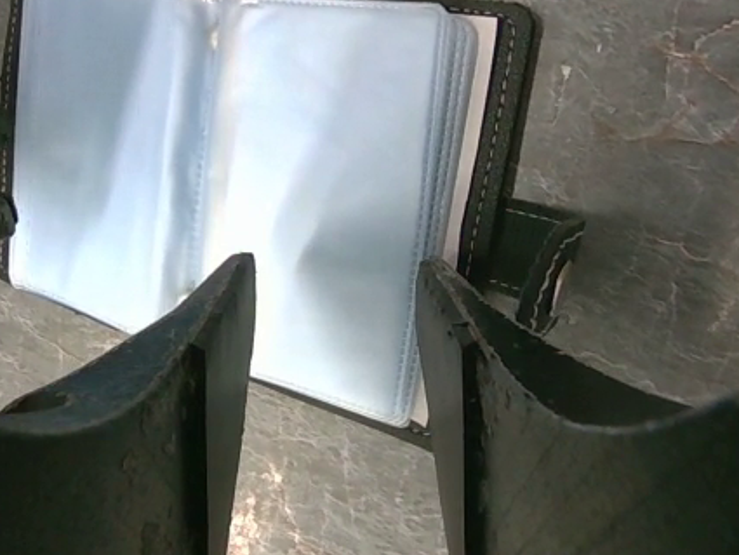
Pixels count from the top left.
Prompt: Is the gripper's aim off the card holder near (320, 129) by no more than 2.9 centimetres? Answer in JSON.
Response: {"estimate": true}

